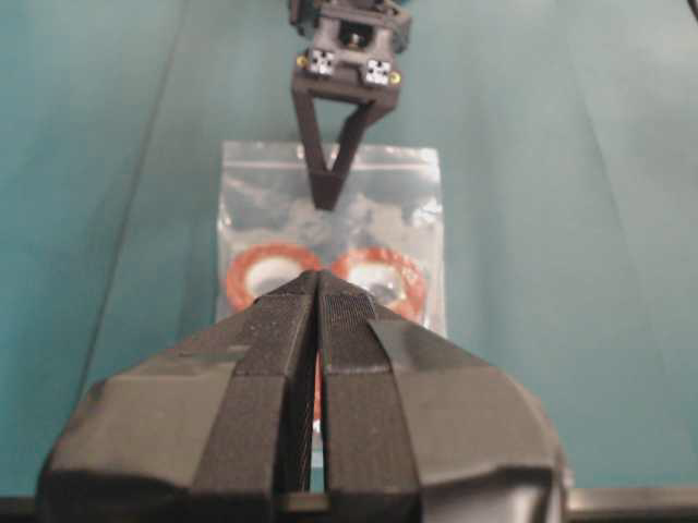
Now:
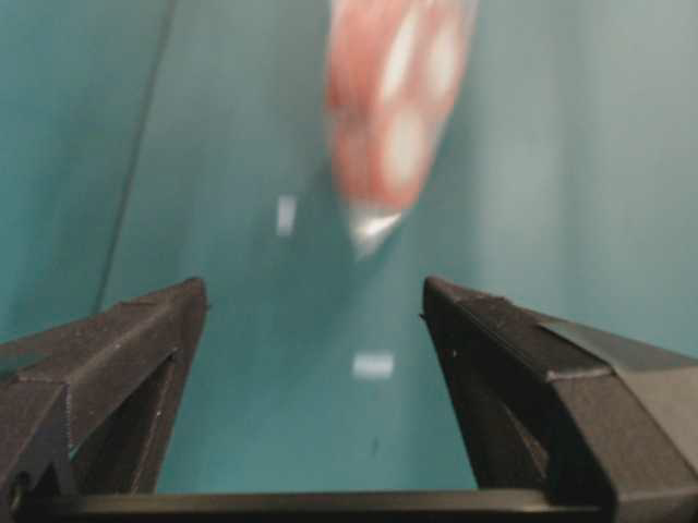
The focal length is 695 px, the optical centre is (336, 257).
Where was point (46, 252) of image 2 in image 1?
[28, 370]
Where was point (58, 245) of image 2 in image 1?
[39, 364]
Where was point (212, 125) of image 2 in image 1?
[177, 259]
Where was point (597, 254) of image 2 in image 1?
[508, 359]
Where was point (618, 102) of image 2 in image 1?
[523, 233]
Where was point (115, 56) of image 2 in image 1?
[94, 202]
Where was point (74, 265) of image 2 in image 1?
[53, 381]
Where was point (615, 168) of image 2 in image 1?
[522, 287]
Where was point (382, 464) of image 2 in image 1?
out of view
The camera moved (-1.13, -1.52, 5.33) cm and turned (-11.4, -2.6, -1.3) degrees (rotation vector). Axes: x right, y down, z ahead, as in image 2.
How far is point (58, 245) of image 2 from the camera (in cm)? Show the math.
Same point in image 1: (39, 364)
Lens distortion: small
Without the rotation = (39, 364) rotated by (11.4, 2.6, 1.3) degrees = (78, 218)
Parallax in y = 218 - 245 = -27 px
Pixels from centre = 218 - 257 = -39 px
Depth = (focal length * move down - pixels from centre * move ahead) / parallax = (695 * (-1.52) - (-39) * 5.33) / (-27) = (-1056.4 - (-207.87)) / (-27) = -848.53 / (-27) = 31.4 cm
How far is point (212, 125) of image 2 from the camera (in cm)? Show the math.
Same point in image 1: (177, 259)
Lens distortion: small
Without the rotation = (177, 259) rotated by (11.4, 2.6, 1.3) degrees = (209, 116)
Parallax in y = 116 - 125 = -9 px, too small to triangulate
Estimated depth ≈ 35.7 cm
